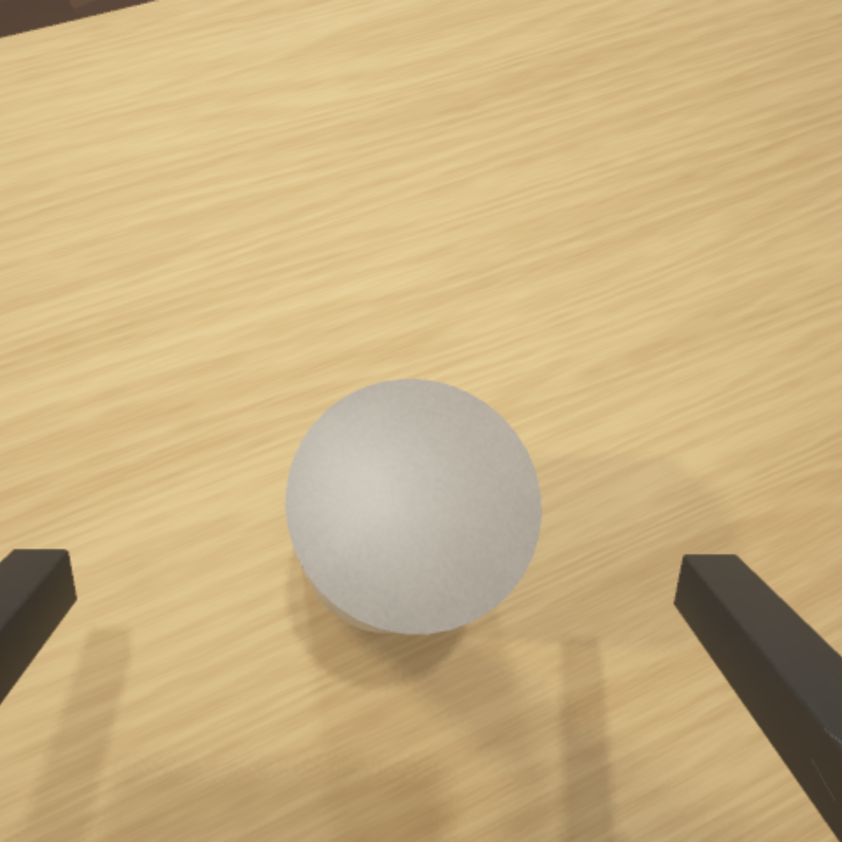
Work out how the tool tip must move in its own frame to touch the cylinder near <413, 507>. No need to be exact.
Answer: 1 cm right, 1 cm up and 1 cm forward
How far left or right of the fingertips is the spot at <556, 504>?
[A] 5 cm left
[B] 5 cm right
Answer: B
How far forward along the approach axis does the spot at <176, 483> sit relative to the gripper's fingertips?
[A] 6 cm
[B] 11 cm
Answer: A
